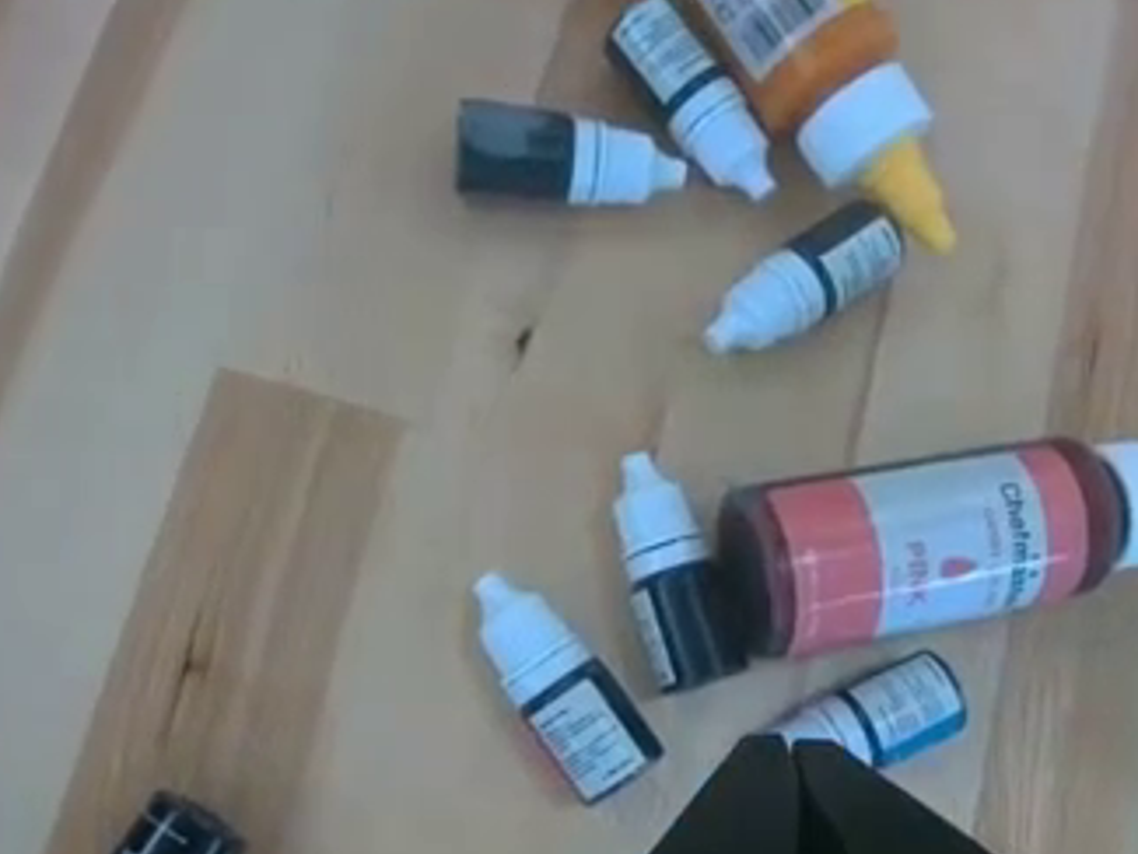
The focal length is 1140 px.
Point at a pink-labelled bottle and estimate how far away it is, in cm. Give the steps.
Pixel: (898, 547)
Edges: (968, 454), (994, 613)
Span in pixels = √((994 - 968)² + (613 - 454)²) = 161 px
Real span ≈ 3.2 cm
Distance from the camera = focal length × real span / span in pixels = 1140 × 3.2 / 161 = 22.7 cm
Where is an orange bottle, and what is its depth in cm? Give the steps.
Pixel: (828, 99)
Edges: (765, 122), (895, 32)
Span in pixels = √((895 - 765)² + (122 - 32)²) = 158 px
Real span ≈ 3.3 cm
Distance from the camera = focal length × real span / span in pixels = 1140 × 3.3 / 158 = 23.8 cm
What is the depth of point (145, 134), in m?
0.232
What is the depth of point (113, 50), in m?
0.234
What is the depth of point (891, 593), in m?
0.219
